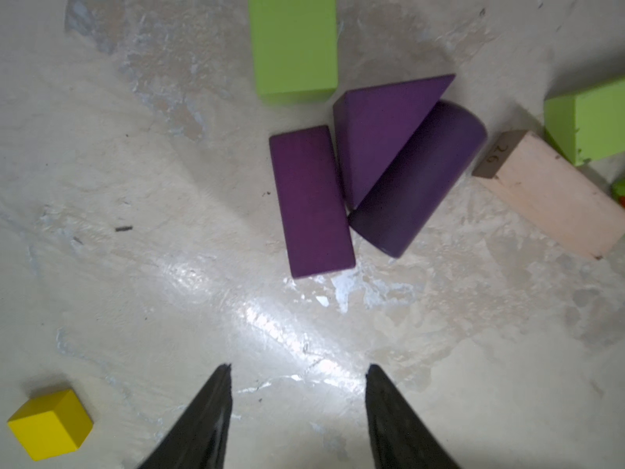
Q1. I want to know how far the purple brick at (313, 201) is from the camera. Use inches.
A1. 4.6

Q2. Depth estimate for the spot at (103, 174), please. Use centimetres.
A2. 12.3

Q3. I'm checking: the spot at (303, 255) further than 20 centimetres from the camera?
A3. No.

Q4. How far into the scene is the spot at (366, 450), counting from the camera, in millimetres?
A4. 187

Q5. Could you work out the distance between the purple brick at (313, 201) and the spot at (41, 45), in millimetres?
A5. 135

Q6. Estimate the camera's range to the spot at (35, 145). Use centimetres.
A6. 11.7

